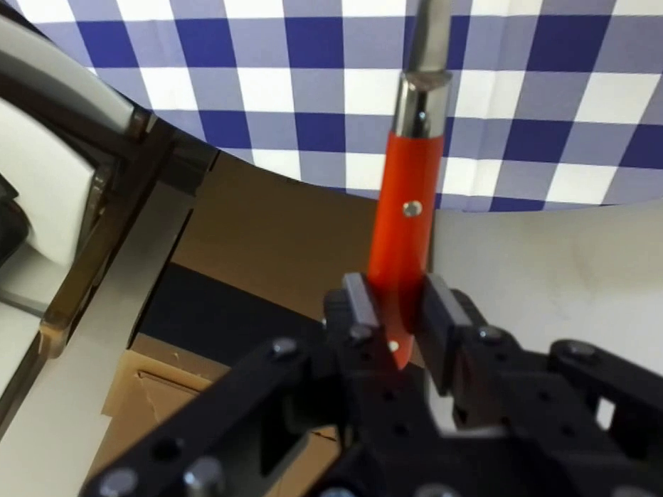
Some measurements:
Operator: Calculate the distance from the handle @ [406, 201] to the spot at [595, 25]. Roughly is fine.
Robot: 30 cm
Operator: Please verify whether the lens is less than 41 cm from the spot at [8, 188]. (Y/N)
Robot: N
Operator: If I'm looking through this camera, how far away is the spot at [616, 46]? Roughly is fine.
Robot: 37 cm
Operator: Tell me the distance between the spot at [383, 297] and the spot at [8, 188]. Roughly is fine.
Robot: 89 cm
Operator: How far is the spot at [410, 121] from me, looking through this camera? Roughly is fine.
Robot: 14 cm
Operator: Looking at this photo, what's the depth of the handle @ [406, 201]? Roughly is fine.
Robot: 15 cm
